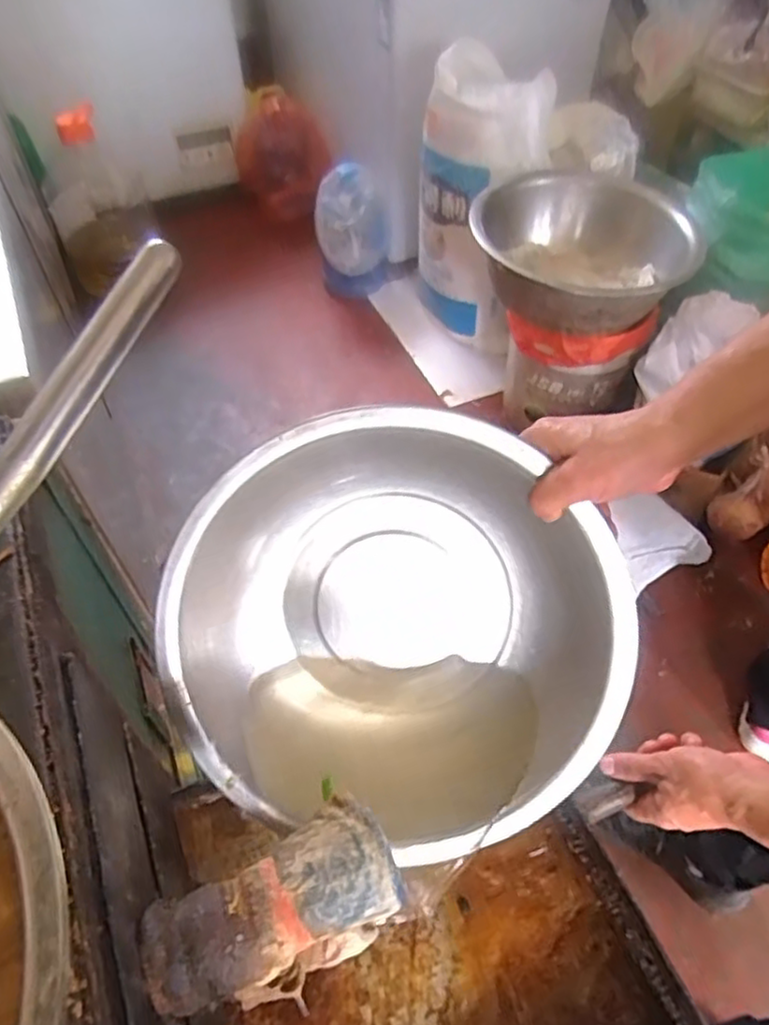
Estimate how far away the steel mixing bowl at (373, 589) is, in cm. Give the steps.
Edges: (155, 625), (639, 625)
Physical span ≈ 37.9 cm
Apparent span = 639 - 155 = 484 px
Focal length ≈ 680 px
Distance from the camera = focal length · physical span / apparent span = 680 · 37.9 / 484 = 53.2 cm
